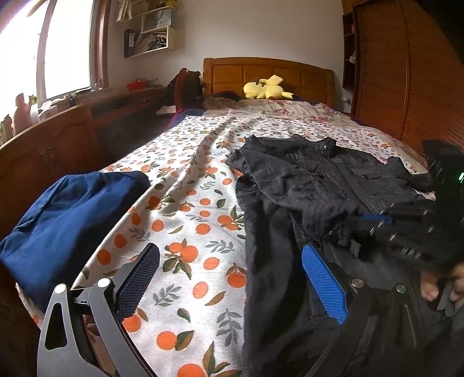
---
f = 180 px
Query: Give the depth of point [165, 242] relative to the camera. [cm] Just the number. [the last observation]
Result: 23.6
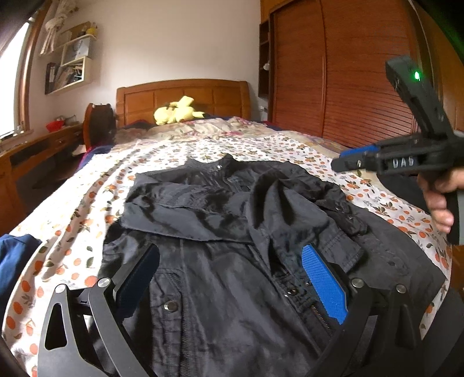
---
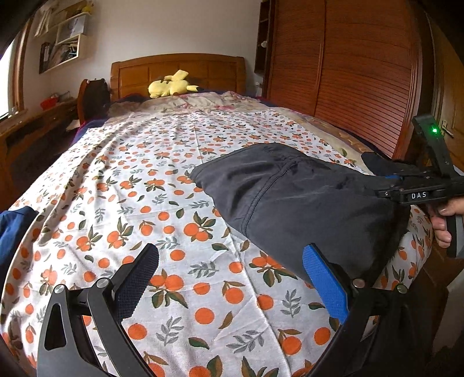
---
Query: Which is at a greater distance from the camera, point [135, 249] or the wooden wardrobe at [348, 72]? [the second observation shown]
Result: wooden wardrobe at [348, 72]
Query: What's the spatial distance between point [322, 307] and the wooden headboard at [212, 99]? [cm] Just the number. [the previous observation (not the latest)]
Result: 197.7
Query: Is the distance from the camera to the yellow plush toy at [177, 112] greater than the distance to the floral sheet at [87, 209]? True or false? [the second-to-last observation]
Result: True.
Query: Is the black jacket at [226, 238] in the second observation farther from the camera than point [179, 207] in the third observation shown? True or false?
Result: False.
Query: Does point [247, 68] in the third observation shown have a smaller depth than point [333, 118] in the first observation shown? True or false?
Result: False.
